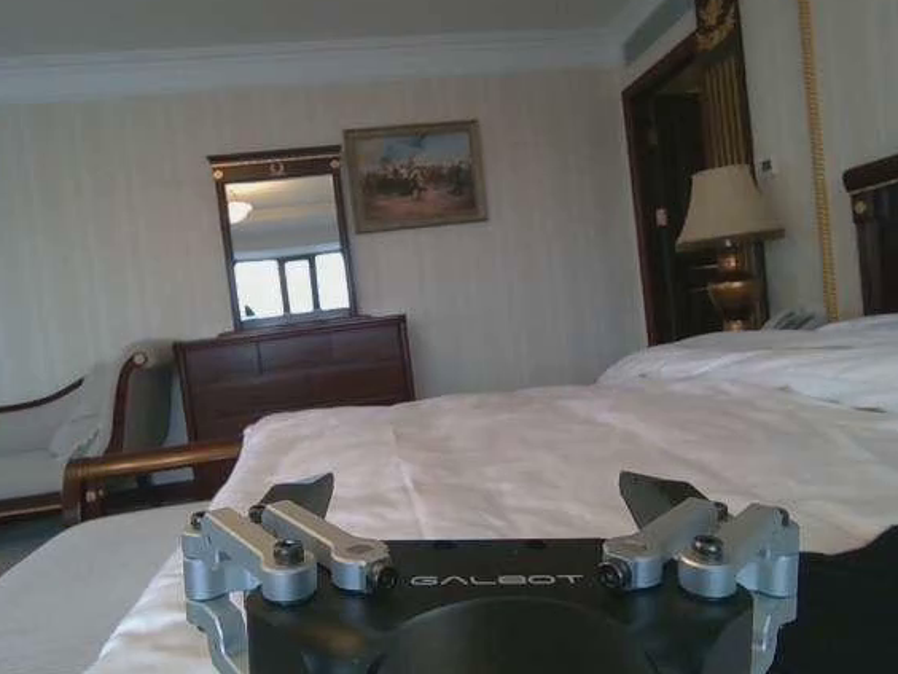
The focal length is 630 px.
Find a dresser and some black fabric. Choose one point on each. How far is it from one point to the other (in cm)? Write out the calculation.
Dresser: pixel (351, 360), depth ≈ 319.9 cm
Black fabric: pixel (863, 650), depth ≈ 36.5 cm
Offset in the image plane ≈ 72.7 cm
Depth offset = 319.9 - 36.5 = 283.4 cm
Distance = √(offset in the image plane² + depth offset²) = √(72.7² + 283.4²) = 292.6 cm
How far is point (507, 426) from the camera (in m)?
1.190
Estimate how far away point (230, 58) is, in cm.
352.5
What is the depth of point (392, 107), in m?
3.691
